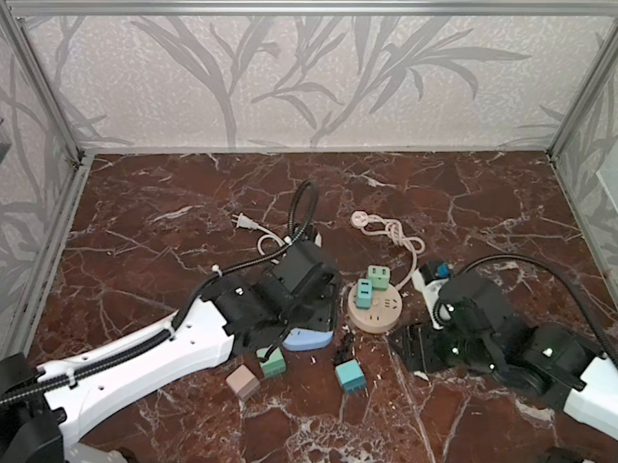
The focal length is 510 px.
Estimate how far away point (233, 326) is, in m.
0.530
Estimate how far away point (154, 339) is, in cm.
48.9
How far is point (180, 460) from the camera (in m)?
0.801
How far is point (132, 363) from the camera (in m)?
0.468
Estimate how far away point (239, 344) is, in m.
0.547
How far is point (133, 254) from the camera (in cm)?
105.7
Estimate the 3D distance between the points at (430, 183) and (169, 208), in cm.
60.4
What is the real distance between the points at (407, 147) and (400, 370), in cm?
58.2
